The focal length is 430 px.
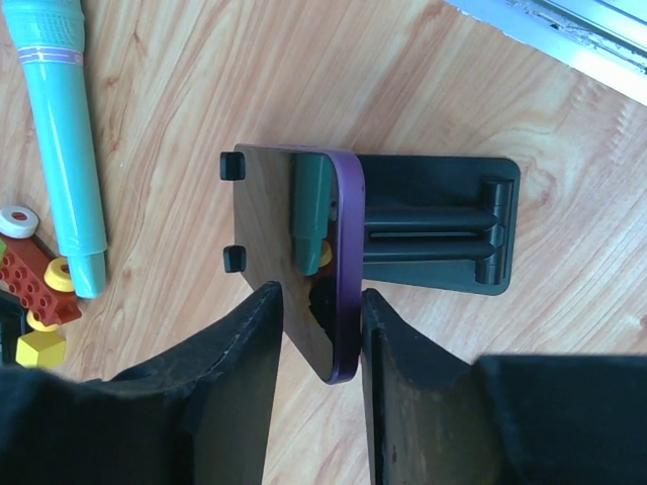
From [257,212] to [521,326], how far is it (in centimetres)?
14.9

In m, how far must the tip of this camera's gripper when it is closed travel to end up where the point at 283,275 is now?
0.022

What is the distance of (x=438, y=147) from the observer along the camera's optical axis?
0.225m

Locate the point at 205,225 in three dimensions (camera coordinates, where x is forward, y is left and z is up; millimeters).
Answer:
(298, 80, 11)

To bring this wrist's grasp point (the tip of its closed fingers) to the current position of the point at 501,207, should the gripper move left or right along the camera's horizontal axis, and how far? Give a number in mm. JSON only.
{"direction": "right", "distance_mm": 84}

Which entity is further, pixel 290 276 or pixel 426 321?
pixel 426 321

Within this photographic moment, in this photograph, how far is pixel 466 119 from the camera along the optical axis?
0.217 meters

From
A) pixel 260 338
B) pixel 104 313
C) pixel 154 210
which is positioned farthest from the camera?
pixel 104 313

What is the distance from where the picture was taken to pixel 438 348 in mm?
89

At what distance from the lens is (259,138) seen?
0.268 metres

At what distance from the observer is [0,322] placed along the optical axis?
379 millimetres

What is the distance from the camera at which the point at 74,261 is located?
32.0cm

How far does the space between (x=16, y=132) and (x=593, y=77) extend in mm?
411

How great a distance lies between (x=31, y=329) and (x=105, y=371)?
0.086 metres

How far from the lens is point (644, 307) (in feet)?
0.655

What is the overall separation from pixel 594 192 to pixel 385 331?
0.521 ft

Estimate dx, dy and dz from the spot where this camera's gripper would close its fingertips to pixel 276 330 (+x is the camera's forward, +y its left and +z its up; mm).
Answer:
(-19, 13, -9)

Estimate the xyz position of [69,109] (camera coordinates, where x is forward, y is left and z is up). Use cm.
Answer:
(29.7, 17.2, 9.0)

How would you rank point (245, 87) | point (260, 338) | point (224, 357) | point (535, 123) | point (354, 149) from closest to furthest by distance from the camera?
1. point (224, 357)
2. point (260, 338)
3. point (535, 123)
4. point (354, 149)
5. point (245, 87)

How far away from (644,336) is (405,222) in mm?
131

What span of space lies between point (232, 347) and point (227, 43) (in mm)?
229

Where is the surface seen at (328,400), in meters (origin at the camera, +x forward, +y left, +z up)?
(0.284, -0.003, -0.103)

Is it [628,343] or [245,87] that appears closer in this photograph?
[628,343]

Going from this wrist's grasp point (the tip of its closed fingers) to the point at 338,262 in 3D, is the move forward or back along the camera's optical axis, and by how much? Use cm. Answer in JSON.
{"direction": "back", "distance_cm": 3.1}

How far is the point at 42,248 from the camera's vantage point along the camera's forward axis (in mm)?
372

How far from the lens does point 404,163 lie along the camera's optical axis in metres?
0.224

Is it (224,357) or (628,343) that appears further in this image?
(628,343)
